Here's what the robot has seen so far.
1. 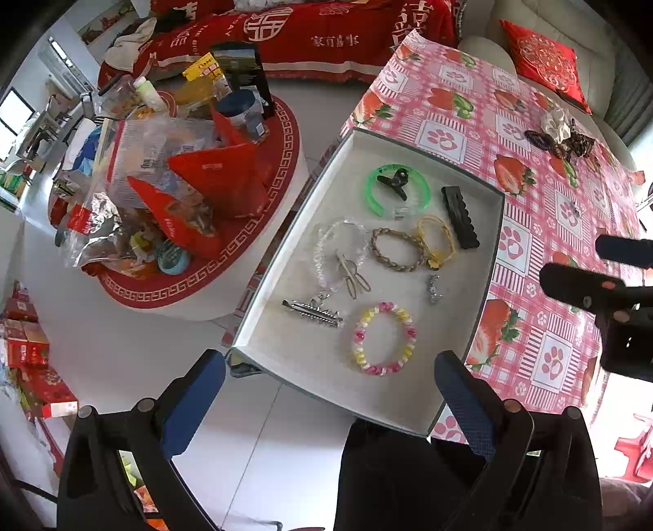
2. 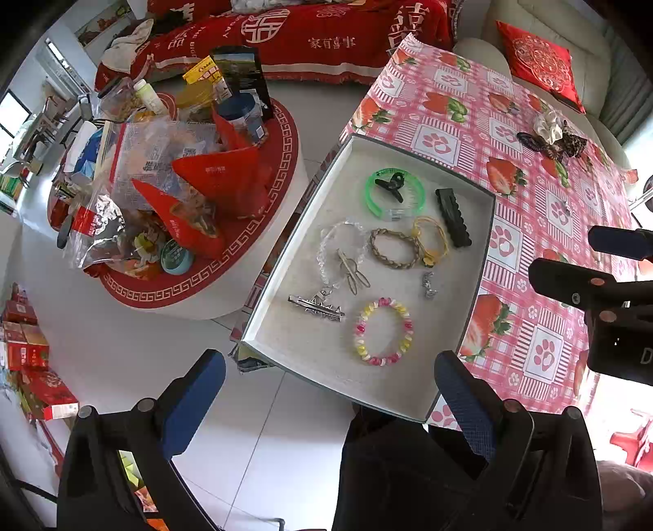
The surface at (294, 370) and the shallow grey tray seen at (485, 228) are 28.2 cm apart.
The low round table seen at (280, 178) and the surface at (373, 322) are 43.3 cm apart.
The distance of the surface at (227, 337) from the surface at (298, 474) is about 57.0 cm.
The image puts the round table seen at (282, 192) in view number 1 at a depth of 52.5 cm.
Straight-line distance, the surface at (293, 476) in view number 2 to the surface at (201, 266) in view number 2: 78.1 cm.
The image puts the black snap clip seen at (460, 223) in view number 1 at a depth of 26.4 cm.
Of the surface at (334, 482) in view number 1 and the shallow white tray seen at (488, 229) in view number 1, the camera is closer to the shallow white tray seen at (488, 229) in view number 1.
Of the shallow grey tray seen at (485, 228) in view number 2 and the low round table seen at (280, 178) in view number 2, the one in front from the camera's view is the shallow grey tray.
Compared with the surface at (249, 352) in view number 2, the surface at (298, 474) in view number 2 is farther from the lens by 46.0 cm.
